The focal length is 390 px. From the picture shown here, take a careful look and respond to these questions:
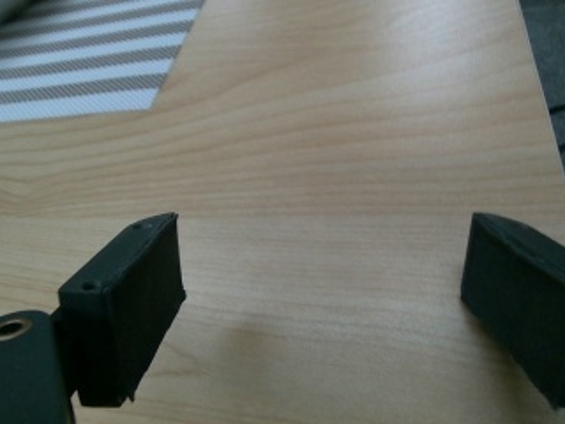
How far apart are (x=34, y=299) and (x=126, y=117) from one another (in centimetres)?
9.0

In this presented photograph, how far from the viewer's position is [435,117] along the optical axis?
0.137 m

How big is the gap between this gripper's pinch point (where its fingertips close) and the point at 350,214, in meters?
0.017

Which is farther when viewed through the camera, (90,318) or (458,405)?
(458,405)

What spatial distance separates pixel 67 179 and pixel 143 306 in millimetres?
124

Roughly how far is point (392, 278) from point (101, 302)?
7.7 cm

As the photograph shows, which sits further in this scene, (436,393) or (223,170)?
(223,170)

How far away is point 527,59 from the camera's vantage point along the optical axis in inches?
5.52

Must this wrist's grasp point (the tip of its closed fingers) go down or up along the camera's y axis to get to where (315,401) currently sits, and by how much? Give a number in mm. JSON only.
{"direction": "down", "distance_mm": 42}

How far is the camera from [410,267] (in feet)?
0.361

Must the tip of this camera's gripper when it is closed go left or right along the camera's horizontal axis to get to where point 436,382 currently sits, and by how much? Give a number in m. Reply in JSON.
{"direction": "right", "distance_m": 0.027}

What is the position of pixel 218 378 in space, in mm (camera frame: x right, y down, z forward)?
(-18, 47, 108)

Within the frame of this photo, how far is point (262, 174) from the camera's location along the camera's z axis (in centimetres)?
14.4

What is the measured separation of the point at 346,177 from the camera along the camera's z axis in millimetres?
133

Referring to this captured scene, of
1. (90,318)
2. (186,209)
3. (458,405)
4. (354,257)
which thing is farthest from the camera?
(186,209)

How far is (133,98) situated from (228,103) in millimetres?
55

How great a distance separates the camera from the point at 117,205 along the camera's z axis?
6.10 inches

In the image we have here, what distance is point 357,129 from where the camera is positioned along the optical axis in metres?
0.143

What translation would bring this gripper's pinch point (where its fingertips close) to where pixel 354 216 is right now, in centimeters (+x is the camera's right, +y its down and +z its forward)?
(1.2, -0.5, 1.2)

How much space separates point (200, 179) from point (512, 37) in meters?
0.134

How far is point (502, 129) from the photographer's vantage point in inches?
4.98

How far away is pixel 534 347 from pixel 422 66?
4.69 inches

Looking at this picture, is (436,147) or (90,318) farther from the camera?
(436,147)

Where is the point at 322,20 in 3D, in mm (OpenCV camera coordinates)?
(19, -93, 185)

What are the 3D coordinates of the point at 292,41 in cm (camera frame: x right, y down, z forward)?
(0.5, -8.1, 18.2)

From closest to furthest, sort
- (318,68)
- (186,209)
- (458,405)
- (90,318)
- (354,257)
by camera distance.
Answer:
(90,318)
(458,405)
(354,257)
(186,209)
(318,68)

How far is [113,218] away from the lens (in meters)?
0.152
